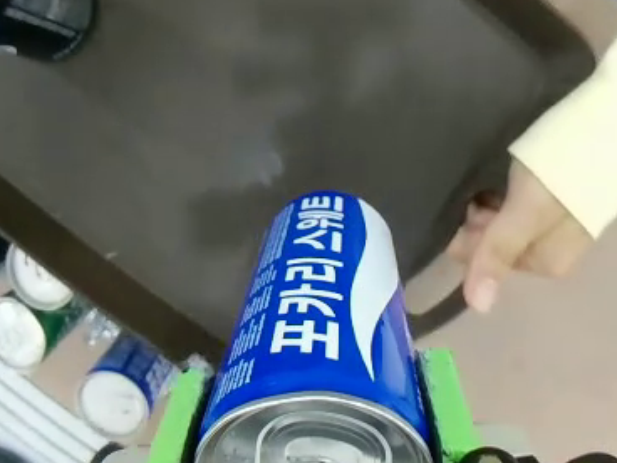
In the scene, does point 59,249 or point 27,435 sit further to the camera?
point 27,435

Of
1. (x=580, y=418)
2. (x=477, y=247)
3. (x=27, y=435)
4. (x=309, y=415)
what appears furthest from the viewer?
(x=27, y=435)

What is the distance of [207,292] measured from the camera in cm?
36.7

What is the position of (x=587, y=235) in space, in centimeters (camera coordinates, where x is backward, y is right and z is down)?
(-30.4, 15.0, 0.2)

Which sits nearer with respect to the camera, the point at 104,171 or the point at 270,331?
the point at 270,331

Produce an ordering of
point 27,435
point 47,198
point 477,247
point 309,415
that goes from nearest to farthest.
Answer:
1. point 309,415
2. point 477,247
3. point 47,198
4. point 27,435

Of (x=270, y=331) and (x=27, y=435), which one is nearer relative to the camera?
(x=270, y=331)

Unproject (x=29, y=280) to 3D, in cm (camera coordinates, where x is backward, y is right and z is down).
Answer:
(-36.1, -17.9, 3.1)

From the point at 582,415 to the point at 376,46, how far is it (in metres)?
0.421

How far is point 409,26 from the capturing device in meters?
0.331

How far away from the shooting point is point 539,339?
521 millimetres

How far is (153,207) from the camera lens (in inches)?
13.90

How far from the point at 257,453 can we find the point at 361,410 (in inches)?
0.91

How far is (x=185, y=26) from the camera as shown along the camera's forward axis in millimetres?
329

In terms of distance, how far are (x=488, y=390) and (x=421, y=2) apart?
35.8 centimetres

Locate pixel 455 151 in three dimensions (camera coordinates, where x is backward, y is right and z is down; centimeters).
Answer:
(-34.7, 8.6, -4.7)

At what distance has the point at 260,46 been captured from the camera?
1.090 ft

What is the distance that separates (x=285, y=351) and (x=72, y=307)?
1.070 ft

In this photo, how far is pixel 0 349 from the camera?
372mm

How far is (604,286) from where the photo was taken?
0.512m

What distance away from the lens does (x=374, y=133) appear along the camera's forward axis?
0.344 metres

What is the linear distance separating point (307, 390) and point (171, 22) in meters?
0.277

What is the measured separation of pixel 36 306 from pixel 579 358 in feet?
1.525
